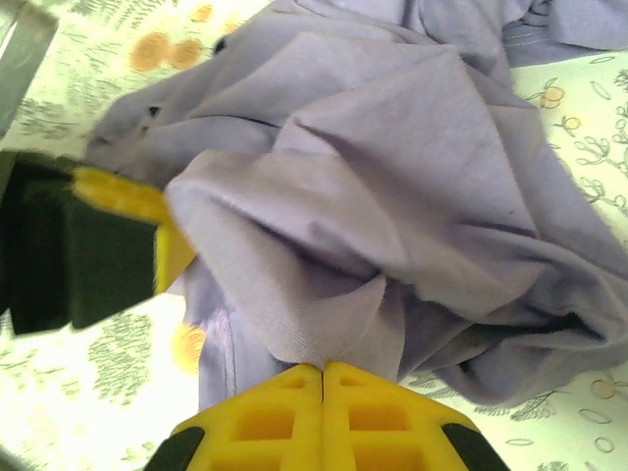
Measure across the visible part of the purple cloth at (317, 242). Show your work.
Physical size ≈ 19.7 cm
Edges: (187, 302), (544, 138)
Apparent size = √((544 - 187)² + (302 - 138)²) = 393 px
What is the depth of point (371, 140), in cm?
15.7
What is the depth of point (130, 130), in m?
0.28
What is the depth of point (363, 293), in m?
0.12
